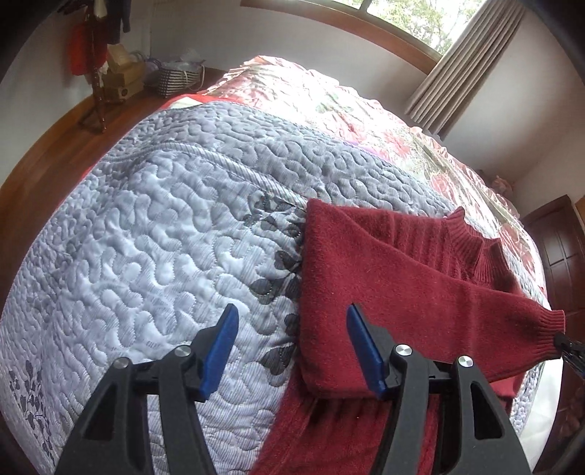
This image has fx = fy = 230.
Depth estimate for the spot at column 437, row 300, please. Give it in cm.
~21.0 cm

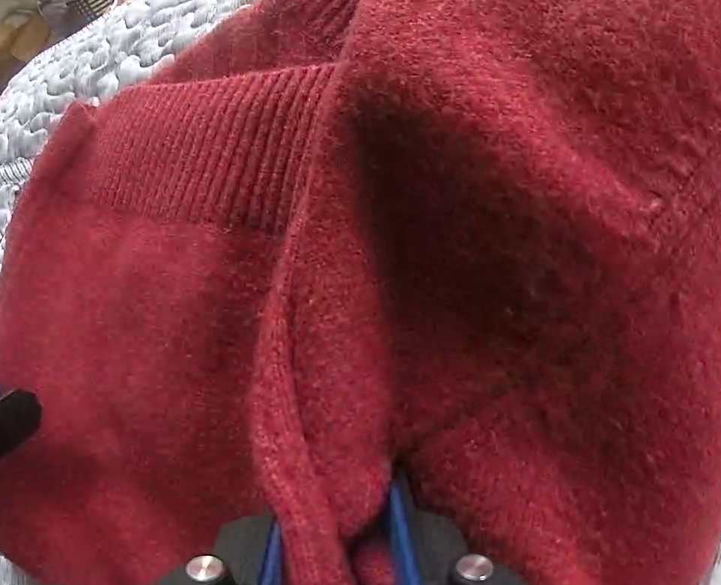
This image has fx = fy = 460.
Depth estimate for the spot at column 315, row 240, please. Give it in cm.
~12.6 cm

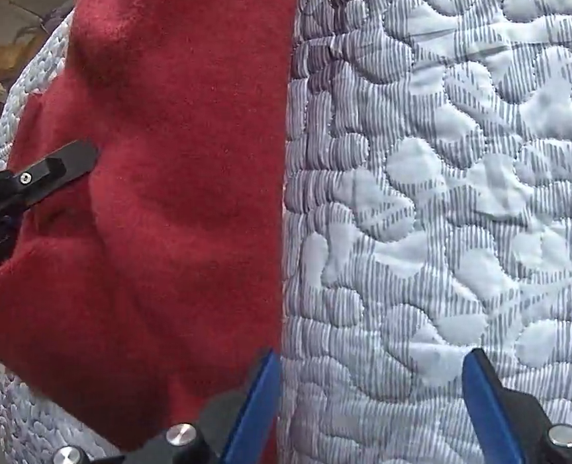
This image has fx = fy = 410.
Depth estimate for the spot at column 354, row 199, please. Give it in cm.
~29.1 cm

